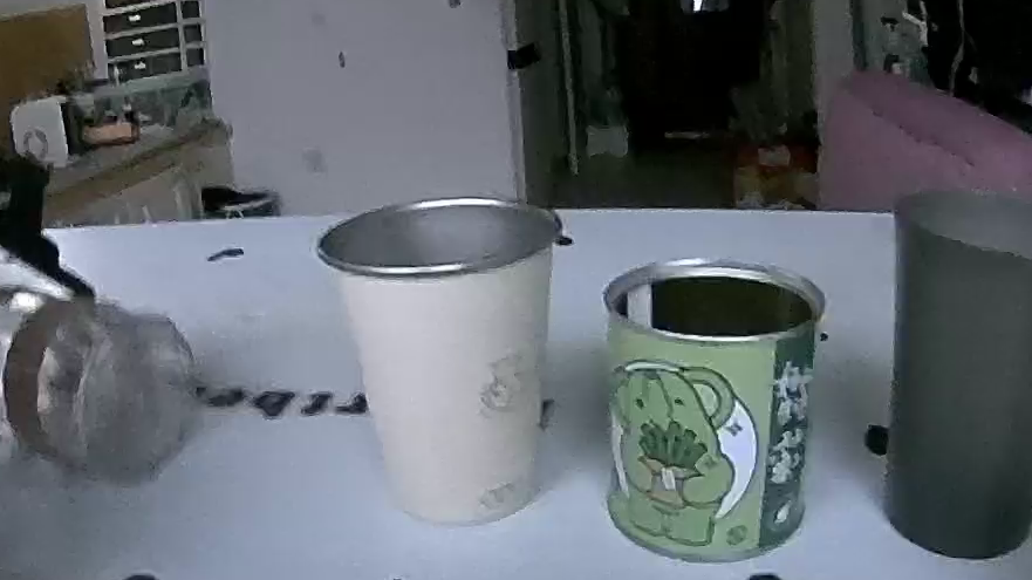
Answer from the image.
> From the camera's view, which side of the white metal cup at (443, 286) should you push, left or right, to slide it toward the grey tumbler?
left
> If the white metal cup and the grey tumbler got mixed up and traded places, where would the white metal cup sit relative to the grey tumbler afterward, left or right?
right
